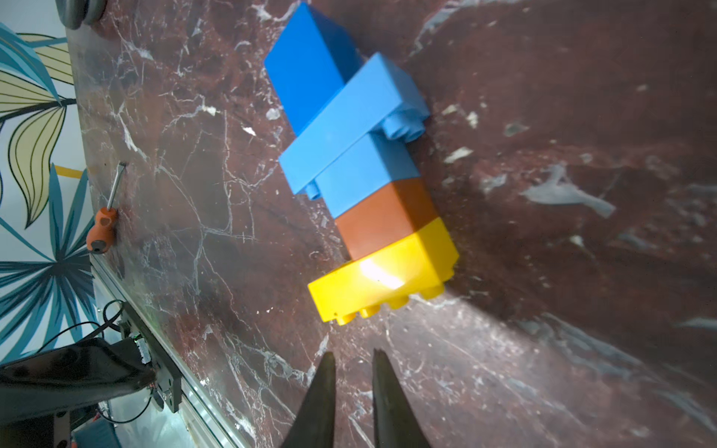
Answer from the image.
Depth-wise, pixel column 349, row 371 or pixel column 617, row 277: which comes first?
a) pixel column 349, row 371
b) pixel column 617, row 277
b)
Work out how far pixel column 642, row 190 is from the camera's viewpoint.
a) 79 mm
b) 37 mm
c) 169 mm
a)
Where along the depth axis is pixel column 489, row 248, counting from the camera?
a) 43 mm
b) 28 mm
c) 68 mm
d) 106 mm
d)
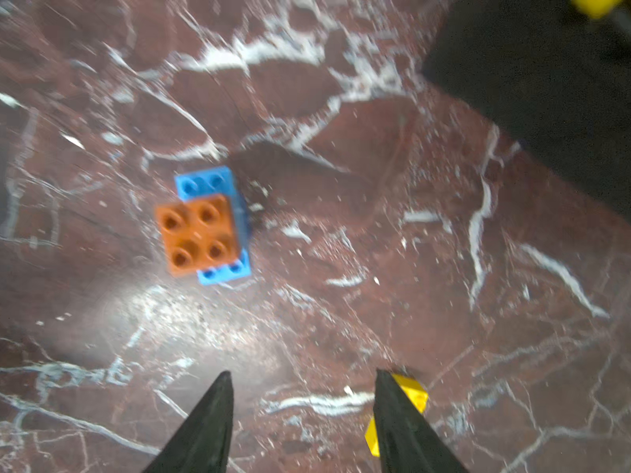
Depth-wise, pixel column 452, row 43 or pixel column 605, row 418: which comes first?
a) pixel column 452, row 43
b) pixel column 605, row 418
a)
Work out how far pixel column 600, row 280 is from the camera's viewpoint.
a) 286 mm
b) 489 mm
a)
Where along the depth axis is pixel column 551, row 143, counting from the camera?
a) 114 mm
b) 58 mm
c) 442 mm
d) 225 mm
d)
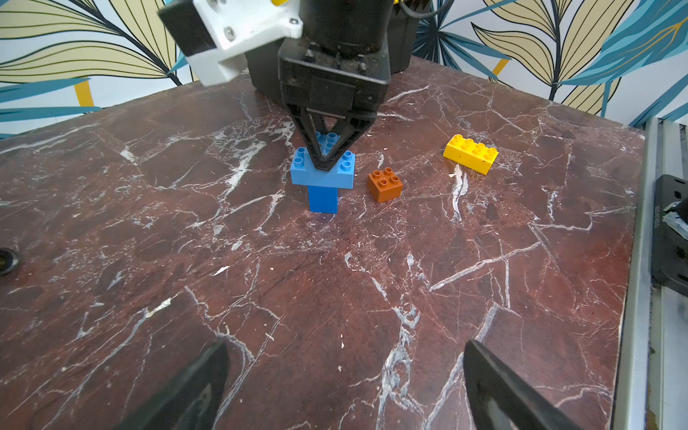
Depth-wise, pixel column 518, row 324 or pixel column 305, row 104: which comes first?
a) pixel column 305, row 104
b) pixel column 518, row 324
a)
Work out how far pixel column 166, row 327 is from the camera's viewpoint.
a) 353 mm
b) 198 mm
b)
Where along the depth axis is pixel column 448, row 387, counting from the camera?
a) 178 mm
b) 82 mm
a)
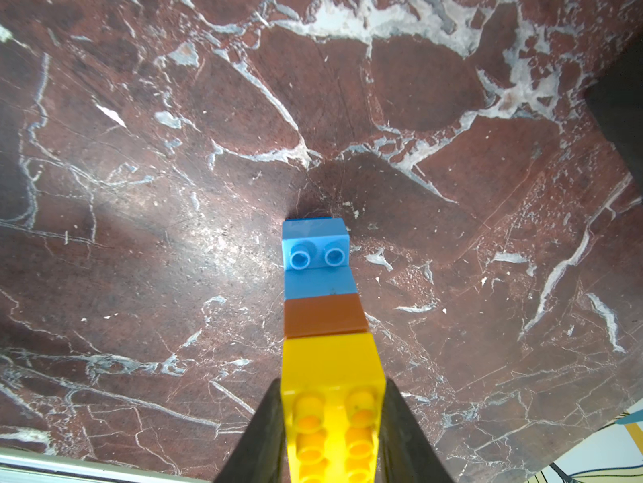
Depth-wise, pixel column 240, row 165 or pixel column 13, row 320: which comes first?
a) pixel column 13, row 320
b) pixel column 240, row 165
b)
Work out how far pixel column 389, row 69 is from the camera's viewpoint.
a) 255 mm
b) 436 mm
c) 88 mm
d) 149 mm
d)
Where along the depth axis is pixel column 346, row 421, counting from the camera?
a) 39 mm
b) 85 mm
b)
